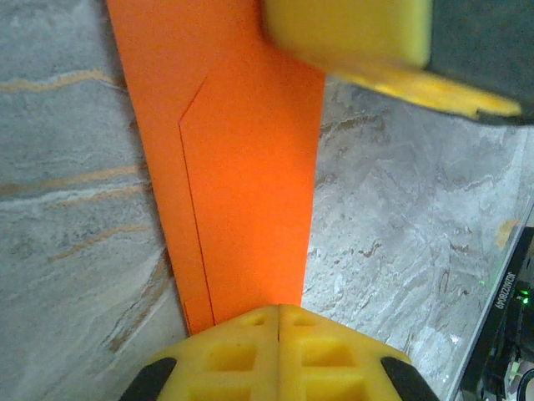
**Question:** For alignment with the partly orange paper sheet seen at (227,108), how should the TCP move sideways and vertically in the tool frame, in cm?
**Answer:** 1.2 cm left, 5.8 cm up

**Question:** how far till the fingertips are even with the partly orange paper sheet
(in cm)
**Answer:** 0.9 cm

